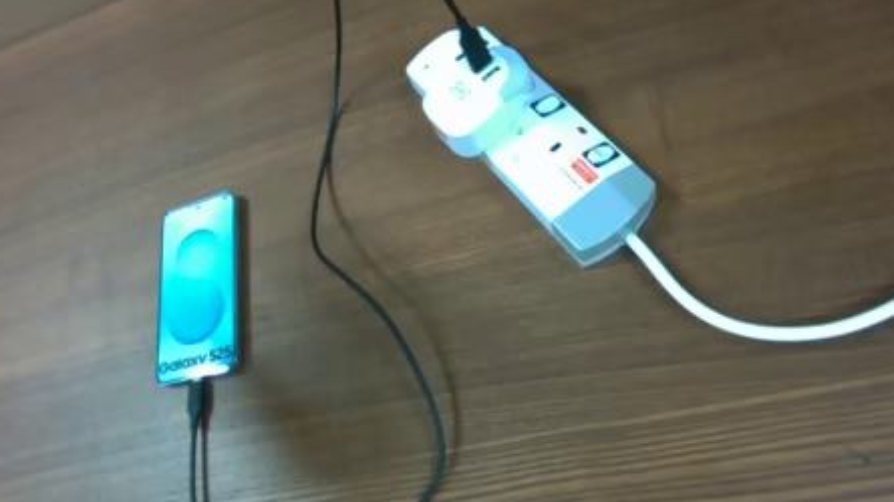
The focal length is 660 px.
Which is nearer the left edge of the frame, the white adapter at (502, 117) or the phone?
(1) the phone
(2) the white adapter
1
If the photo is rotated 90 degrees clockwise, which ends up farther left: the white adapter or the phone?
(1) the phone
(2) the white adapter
1
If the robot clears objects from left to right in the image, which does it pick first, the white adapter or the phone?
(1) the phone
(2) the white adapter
1
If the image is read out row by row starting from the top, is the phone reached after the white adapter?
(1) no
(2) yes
2
